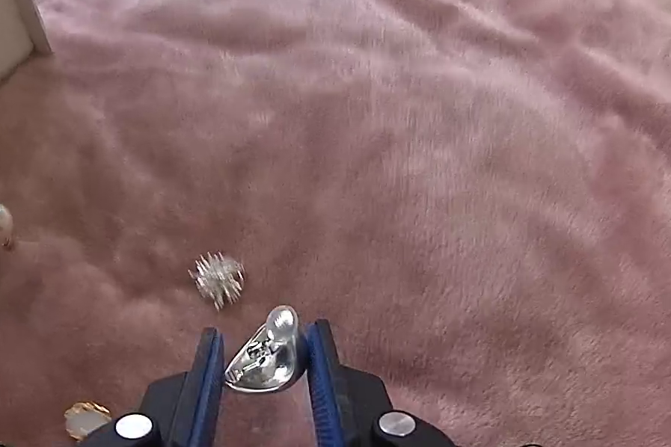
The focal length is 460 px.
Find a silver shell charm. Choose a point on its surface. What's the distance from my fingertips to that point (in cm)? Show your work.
Where the fingertips would meet: at (271, 347), depth ~ 12.9 cm
Silver shell charm: at (273, 359), depth ~ 11.6 cm
Forward = object depth - fingertip depth = 11.6 - 12.9 = -1.3 cm
Right of the fingertips ~ 0.0 cm
Down from the fingertips ~ -0.1 cm
Straight-line distance = sqrt(forward**2 + right**2 + down**2) = sqrt((-1.3)**2 + 0.0**2 + (-0.1)**2) = 1.3 cm
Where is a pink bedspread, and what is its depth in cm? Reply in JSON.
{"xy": [564, 190], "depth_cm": 16.7}
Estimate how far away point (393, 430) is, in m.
0.077
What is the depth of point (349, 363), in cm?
14.7
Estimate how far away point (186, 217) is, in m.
0.190
